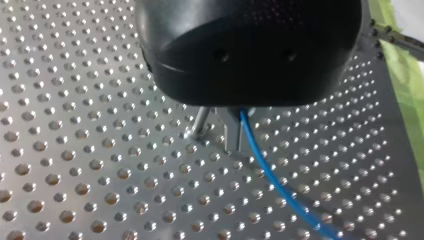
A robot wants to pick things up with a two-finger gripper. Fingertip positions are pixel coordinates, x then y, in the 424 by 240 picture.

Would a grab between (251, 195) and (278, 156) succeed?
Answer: Yes

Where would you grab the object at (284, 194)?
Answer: [[256, 189], [276, 161]]

